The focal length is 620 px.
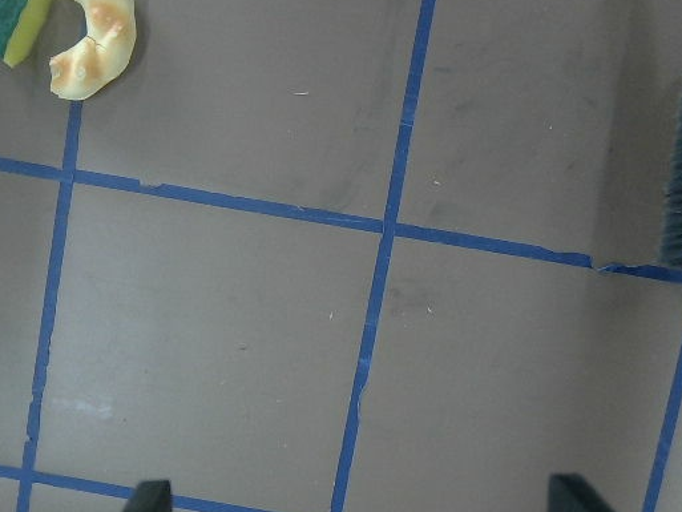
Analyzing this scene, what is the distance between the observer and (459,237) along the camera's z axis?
18.38 inches

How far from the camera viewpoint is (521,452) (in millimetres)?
480

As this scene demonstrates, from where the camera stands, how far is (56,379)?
468 mm

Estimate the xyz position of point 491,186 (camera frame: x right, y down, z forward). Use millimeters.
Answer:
(111, -51, 464)

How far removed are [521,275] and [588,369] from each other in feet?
0.289

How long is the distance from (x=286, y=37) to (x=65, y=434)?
0.348 meters

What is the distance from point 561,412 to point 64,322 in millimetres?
388

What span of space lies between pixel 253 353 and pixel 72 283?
14.8cm

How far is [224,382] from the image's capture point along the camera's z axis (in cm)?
47.1

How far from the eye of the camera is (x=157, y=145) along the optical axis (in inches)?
18.03

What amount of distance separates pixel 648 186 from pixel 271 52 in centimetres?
29.4

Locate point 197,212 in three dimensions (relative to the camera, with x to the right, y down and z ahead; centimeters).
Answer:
(-10.8, -3.3, 46.1)

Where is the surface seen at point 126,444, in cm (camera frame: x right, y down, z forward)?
(-16.8, 14.8, 47.3)

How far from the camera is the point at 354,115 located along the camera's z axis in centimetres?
45.8

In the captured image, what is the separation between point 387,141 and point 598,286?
0.630 feet

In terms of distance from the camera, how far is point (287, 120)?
0.458 metres

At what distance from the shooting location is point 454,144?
0.462 m

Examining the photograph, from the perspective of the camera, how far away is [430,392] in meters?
0.475
